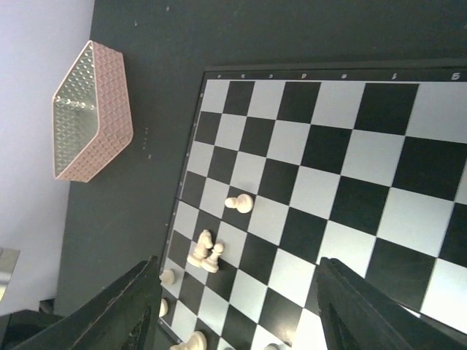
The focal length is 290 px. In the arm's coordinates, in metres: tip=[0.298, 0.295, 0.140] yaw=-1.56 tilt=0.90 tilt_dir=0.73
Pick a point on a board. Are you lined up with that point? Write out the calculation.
Board: pixel (347, 157)
Where the gripper would land, going straight down: (353, 251)
Error right in the picture ≈ 0.002 m
Error up in the picture ≈ 0.061 m
Picture right, in the arm's axes = (cos(yaw), sin(yaw)) = (cos(-1.56), sin(-1.56)) = (0.011, -1.000)
Picture up, in the arm's axes = (-sin(yaw), cos(yaw)) = (1.000, 0.011)
Move = error right × picture right + error up × picture up = 0.002 × (0.011, -1.000) + 0.061 × (1.000, 0.011) = (0.061, -0.001) m
Goal = tip + move = (0.298, 0.295) + (0.061, -0.001) = (0.359, 0.294) m
Distance to move = √(0.061² + (-0.001)²) = 0.061 m
Lined up (within 0.02 m)? 0.061 ≥ 0.02, so no
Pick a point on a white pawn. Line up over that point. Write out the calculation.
White pawn: pixel (242, 203)
Where the gripper would land, going straight down: (353, 251)
Error right in the picture ≈ -0.081 m
Error up in the picture ≈ 0.034 m
Picture right, in the arm's axes = (cos(yaw), sin(yaw)) = (cos(-1.56), sin(-1.56)) = (0.011, -1.000)
Picture up, in the arm's axes = (-sin(yaw), cos(yaw)) = (1.000, 0.011)
Move = error right × picture right + error up × picture up = -0.081 × (0.011, -1.000) + 0.034 × (1.000, 0.011) = (0.033, 0.081) m
Goal = tip + move = (0.298, 0.295) + (0.033, 0.081) = (0.331, 0.376) m
Distance to move = √(0.033² + 0.081²) = 0.087 m
Already lined up (within 0.02 m)? 0.087 ≥ 0.02, so no
